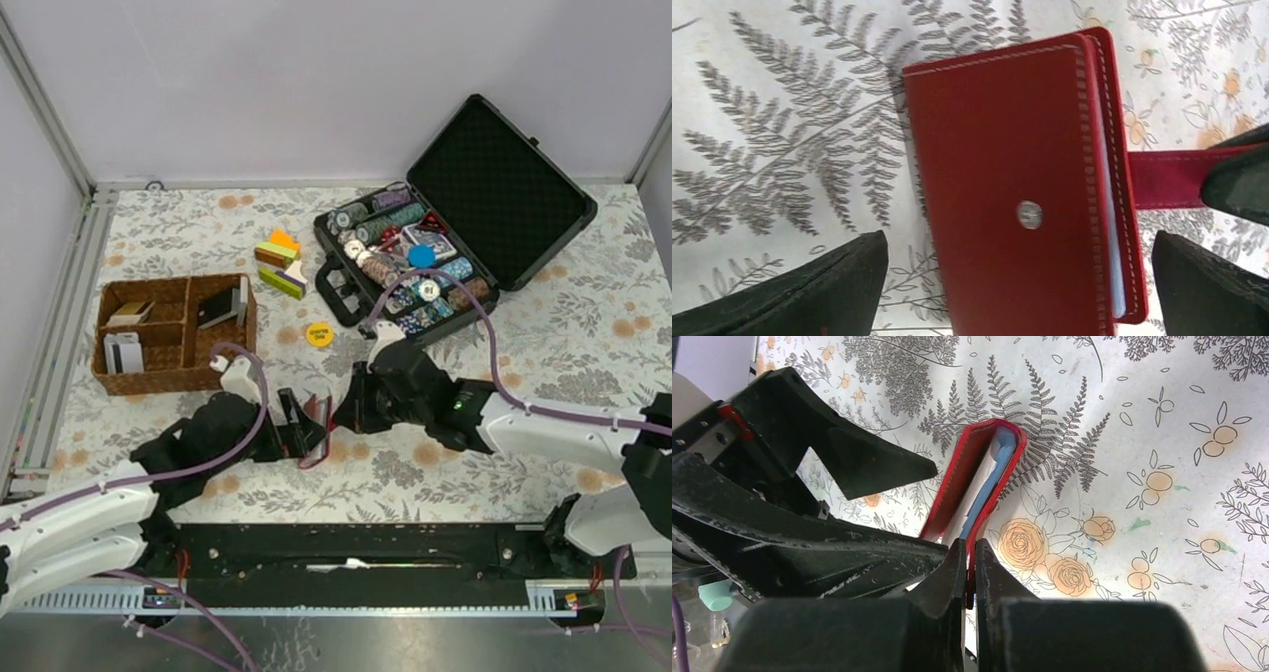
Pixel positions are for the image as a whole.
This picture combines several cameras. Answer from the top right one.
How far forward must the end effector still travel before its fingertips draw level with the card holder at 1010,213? 0.9 cm
